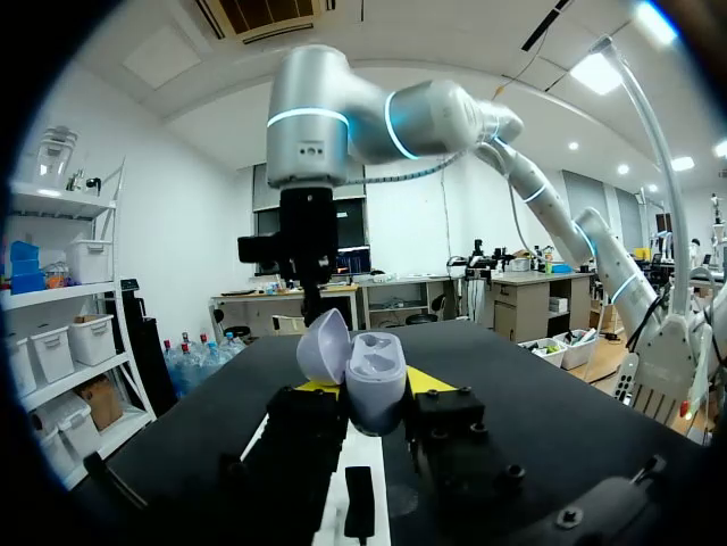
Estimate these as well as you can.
- how much farther is the spot at [496, 238] compared to the spot at [344, 76]
A: 15.4 feet
B: 4.8 feet
C: 8.6 feet
D: 27.4 feet
- C
- how much farther is the spot at [450, 218] compared to the spot at [281, 324]
A: 4.7 feet
B: 2.5 feet
C: 1.4 feet
D: 8.6 feet
- A
- how much farther is the spot at [195, 270] compared to the spot at [561, 306]
A: 3.0 feet
B: 2.0 feet
C: 4.4 feet
D: 1.4 feet
- D
- how far away is the spot at [449, 199] from the camera in this shot
A: 4.7 feet
B: 9.5 feet
C: 19.1 feet
D: 38.3 feet
- B
- Distance, the spot at [195, 270] to the spot at [281, 324]?
A: 10.1 feet
B: 4.6 feet
- B
- Estimate how far the spot at [496, 238] lies from the spot at [561, 306] in the physical scene.
A: 2.9 feet
B: 4.8 feet
- B
